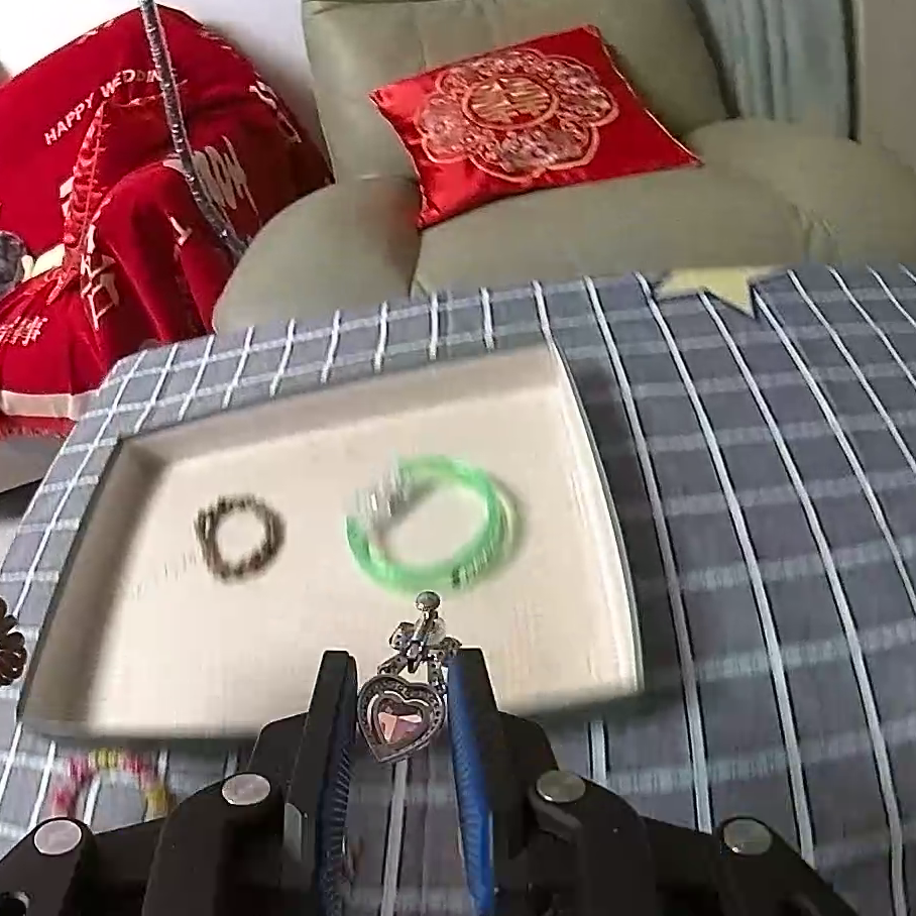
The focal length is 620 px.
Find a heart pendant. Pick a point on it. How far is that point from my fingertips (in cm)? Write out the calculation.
Where the fingertips would meet: at (402, 686), depth ≈ 12.9 cm
Heart pendant: at (399, 716), depth ≈ 12.5 cm
Forward = object depth - fingertip depth = 12.5 - 12.9 = -0.4 cm
Right of the fingertips ≈ 0.0 cm
Down from the fingertips ≈ 0.5 cm
Straight-line distance = sqrt(forward^2 + right^2 + down^2) = sqrt((-0.4)^2 + 0.0^2 + 0.5^2) = 0.6 cm
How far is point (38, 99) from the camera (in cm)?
111.7
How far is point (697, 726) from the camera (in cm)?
21.1
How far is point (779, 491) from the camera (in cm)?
26.6
